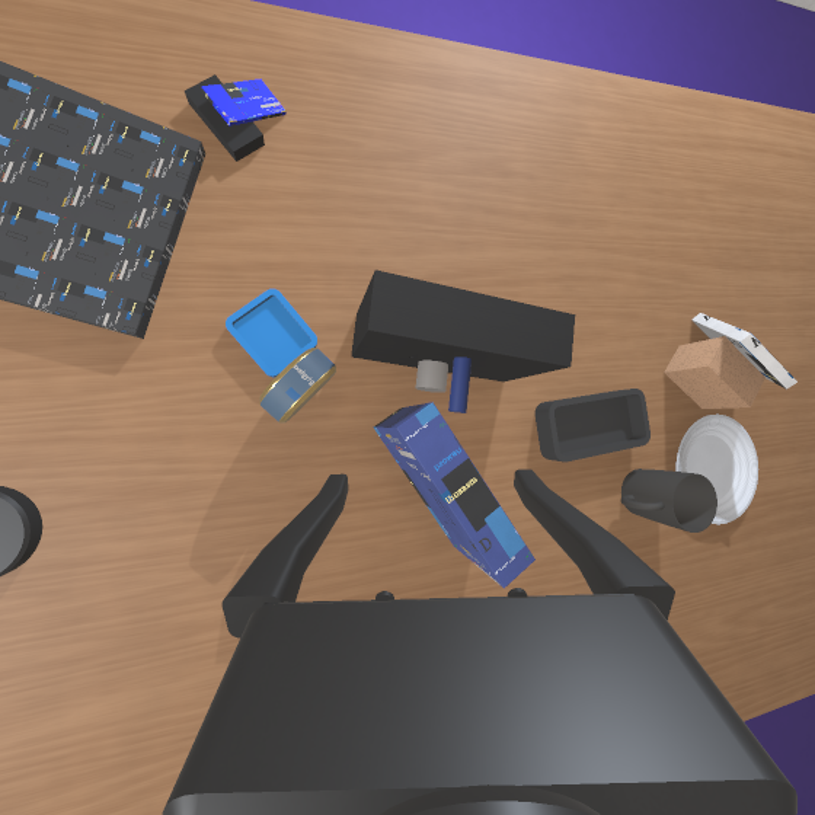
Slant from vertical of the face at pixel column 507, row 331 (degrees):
90
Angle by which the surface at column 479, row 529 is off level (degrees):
0
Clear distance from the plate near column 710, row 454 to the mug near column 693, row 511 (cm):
2.2
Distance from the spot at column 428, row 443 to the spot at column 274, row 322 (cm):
23.4
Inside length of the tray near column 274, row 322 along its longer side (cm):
6.8
